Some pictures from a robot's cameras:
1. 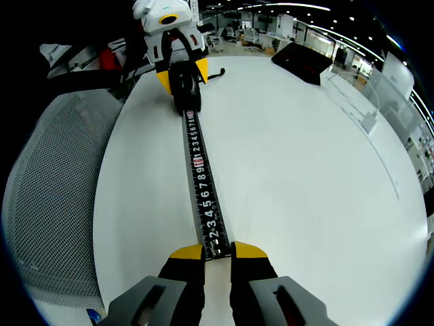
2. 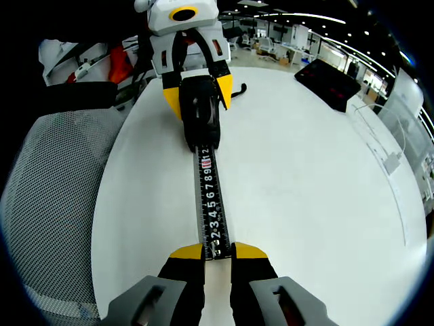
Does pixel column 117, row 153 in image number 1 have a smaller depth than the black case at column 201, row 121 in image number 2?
no

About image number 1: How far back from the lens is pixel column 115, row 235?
~0.127 m

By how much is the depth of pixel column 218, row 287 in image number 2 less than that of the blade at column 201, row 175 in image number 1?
0.054 m

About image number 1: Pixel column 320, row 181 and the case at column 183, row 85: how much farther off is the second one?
~0.041 m

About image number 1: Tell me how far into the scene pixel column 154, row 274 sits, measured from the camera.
~0.108 m

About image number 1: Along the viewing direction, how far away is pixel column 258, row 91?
~0.255 m

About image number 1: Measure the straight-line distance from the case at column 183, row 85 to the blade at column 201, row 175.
~0.150 m

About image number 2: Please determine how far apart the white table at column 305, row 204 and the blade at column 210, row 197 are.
~0.110 m

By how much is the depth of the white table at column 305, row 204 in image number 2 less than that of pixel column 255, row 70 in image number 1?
0.187 m

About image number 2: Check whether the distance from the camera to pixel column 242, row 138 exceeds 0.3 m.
no

